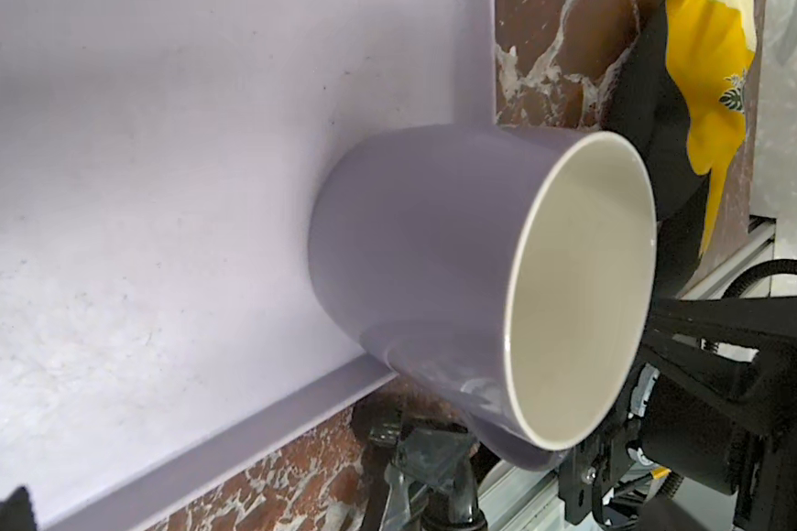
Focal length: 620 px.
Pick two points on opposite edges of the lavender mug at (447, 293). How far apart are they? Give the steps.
Actual span ≈ 11.3 cm
Opposite edges: (313, 288), (648, 302)
Span in pixels = sqrt((648 - 313)^2 + (302 - 288)^2) = 335 px
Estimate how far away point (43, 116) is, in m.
0.158
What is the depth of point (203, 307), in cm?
19.5
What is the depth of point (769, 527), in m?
0.201
